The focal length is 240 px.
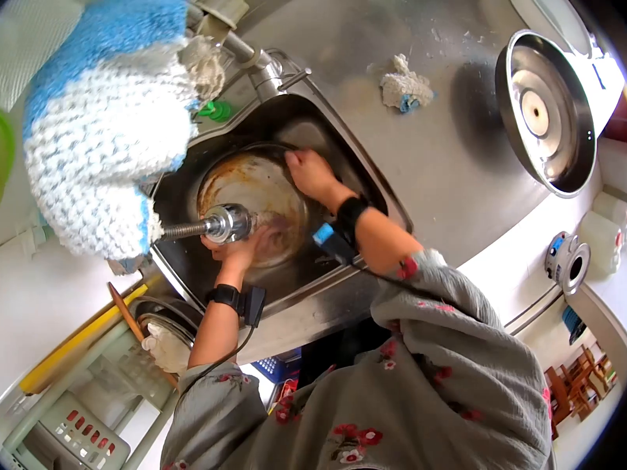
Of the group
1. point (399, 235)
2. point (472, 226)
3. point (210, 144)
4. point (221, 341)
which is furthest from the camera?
point (210, 144)

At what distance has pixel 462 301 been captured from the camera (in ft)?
0.672

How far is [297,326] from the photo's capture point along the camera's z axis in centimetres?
46.2

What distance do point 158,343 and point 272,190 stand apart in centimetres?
41.1

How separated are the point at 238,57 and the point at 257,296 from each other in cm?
36.3

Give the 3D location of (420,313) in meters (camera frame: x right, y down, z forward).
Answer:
(0.101, 0.072, 0.199)

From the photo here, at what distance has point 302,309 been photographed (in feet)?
1.482

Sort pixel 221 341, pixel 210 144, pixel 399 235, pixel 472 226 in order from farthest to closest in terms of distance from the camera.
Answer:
pixel 210 144
pixel 472 226
pixel 221 341
pixel 399 235

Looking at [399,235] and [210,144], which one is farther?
[210,144]

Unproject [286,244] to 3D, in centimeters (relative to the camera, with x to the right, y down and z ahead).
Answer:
(-5.0, 1.7, 44.6)

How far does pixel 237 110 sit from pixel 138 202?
0.290 metres

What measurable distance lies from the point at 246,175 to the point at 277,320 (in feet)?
0.967

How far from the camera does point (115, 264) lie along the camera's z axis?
1.315ft

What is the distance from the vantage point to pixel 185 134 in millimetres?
128

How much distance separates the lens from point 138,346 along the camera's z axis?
483 mm

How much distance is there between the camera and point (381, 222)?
297 mm

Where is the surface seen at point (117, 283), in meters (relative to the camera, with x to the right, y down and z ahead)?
(-0.447, 0.113, 0.411)

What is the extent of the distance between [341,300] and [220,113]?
0.390 meters

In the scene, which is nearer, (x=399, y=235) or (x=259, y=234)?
(x=399, y=235)

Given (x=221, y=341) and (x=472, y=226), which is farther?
(x=472, y=226)

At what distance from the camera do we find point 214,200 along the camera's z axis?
0.438 m

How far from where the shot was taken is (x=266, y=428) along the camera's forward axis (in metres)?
0.190

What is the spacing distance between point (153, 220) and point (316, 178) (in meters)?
0.248
